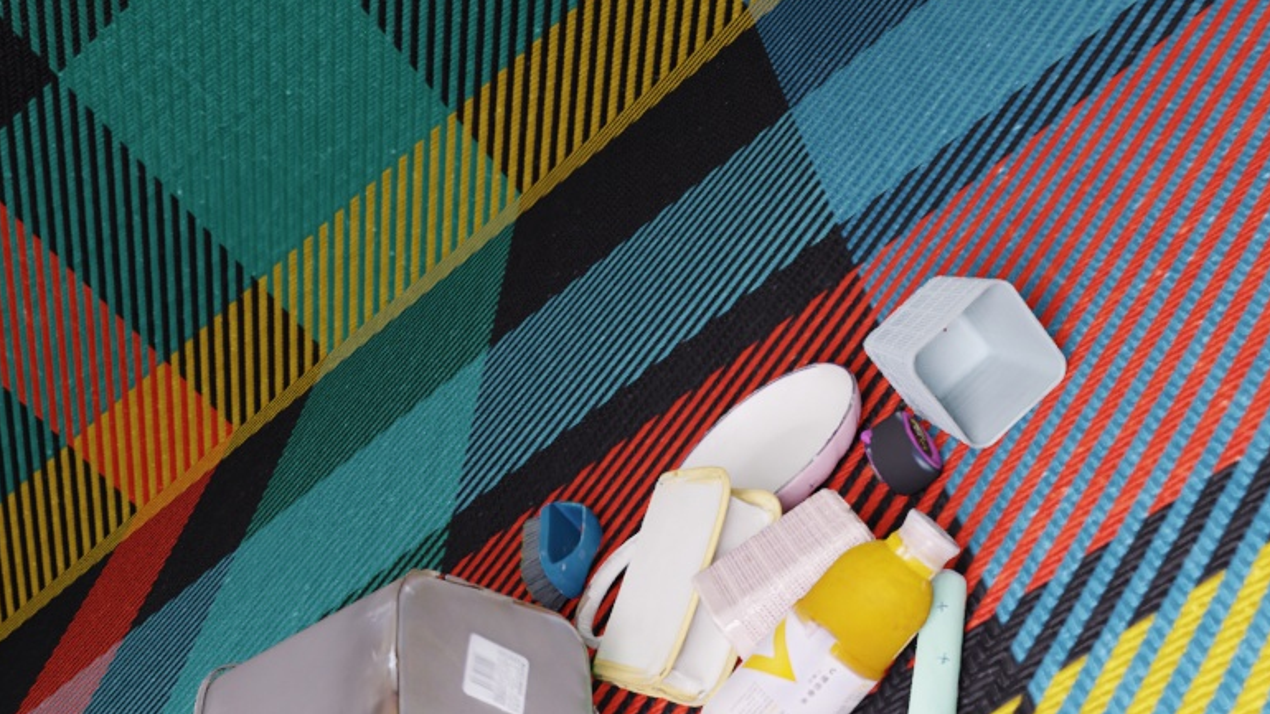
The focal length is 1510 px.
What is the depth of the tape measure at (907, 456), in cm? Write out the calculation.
Opposite edges: (882, 419), (924, 489)
Actual size parallel to the image plane ≈ 5.7 cm
Size in pixels = √((924 − 882)² + (489 − 419)²) = 82 px
Depth = focal length × actual size / size in pixels = 1510 × 5.7 / 82 = 105.0 cm
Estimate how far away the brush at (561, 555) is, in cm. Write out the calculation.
Opposite edges: (561, 500), (561, 610)
Actual size parallel to the image plane ≈ 9.8 cm
Size in pixels = 610 − 500 = 110 px
Depth = focal length × actual size / size in pixels = 1510 × 9.8 / 110 = 134.5 cm
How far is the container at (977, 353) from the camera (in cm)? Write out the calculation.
Opposite edges: (914, 293), (1025, 415)
Actual size parallel to the image plane ≈ 11.8 cm
Size in pixels = √((1025 − 914)² + (415 − 293)²) = 165 px
Depth = focal length × actual size / size in pixels = 1510 × 11.8 / 165 = 108.0 cm
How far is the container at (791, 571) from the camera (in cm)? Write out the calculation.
Opposite edges: (714, 622), (843, 499)
Actual size parallel to the image plane ≈ 11.5 cm
Size in pixels = √((843 − 714)² + (622 − 499)²) = 178 px
Depth = focal length × actual size / size in pixels = 1510 × 11.5 / 178 = 97.6 cm
